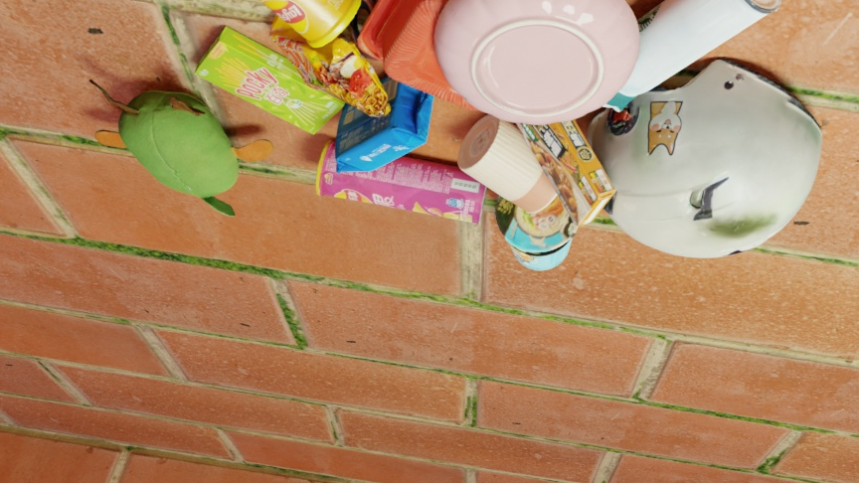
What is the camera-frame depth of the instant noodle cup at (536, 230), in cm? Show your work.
Edges: (498, 226), (577, 226)
Real span across the line of sight: about 10.3 cm
Apparent span = 577 - 498 = 79 px
Focal length: about 910 px
Depth = focal length * real span / apparent span = 910 * 10.3 / 79 = 118.6 cm
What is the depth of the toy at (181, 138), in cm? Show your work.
Edges: (90, 82), (238, 165)
Real span across the line of sight: about 21.2 cm
Apparent span = sqrt((238 - 90)^2 + (165 - 82)^2) = 170 px
Depth = focal length * real span / apparent span = 910 * 21.2 / 170 = 113.5 cm
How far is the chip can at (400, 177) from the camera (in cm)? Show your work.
Edges: (318, 166), (483, 199)
Real span across the line of sight: about 21.6 cm
Apparent span = sqrt((483 - 318)^2 + (199 - 166)^2) = 168 px
Depth = focal length * real span / apparent span = 910 * 21.6 / 168 = 117.0 cm
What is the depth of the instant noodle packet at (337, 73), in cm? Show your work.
Edges: (269, 32), (387, 93)
Real span across the line of sight: about 14.1 cm
Apparent span = sqrt((387 - 269)^2 + (93 - 32)^2) = 133 px
Depth = focal length * real span / apparent span = 910 * 14.1 / 133 = 96.5 cm
